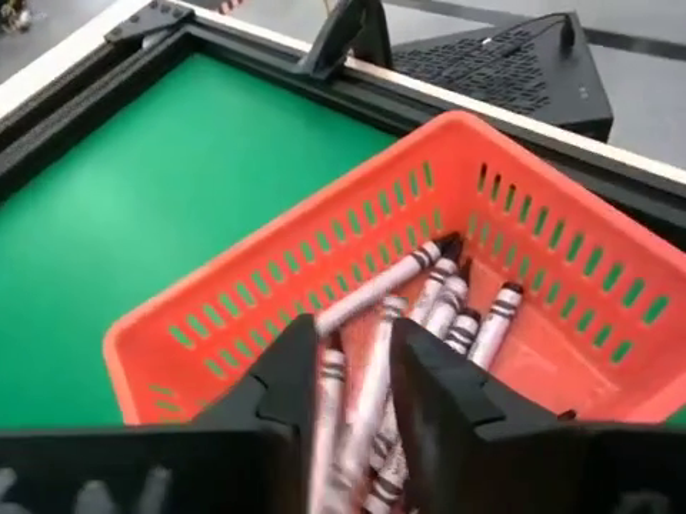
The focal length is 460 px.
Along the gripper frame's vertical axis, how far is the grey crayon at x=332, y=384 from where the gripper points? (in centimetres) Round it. Down 5cm.
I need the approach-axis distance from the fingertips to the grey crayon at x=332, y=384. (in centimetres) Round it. 5cm.
